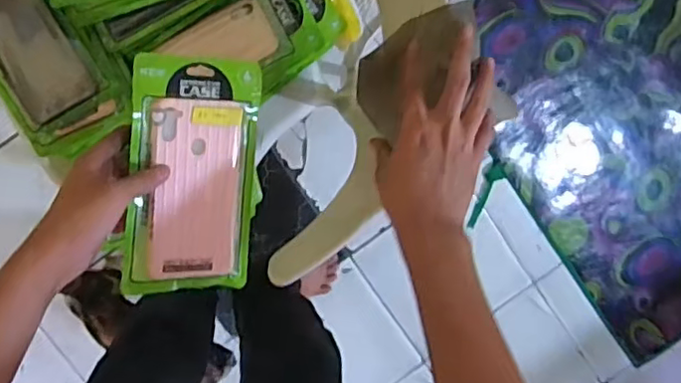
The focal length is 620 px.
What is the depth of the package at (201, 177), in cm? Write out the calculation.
Opposite edges: (200, 58), (186, 290)
True size ≈ 20.6 cm
Size in the image = sqrt((200 - 186)^2 + (290 - 58)^2) = 232 px
Distance = focal length * true size / size in the image = 620 * 20.6 / 232 = 55.1 cm
